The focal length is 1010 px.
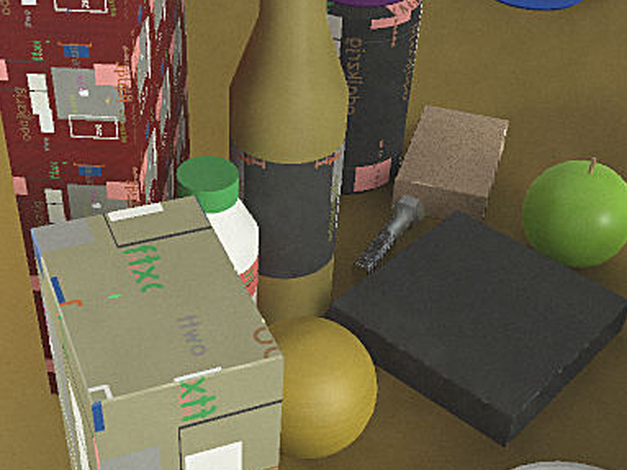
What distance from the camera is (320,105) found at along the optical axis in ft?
1.612

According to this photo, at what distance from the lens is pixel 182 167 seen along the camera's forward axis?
1.622 feet

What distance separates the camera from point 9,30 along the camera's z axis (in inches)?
15.65

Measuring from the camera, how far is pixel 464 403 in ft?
1.713

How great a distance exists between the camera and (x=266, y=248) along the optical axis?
53.9 centimetres

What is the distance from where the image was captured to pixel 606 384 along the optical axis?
558 millimetres
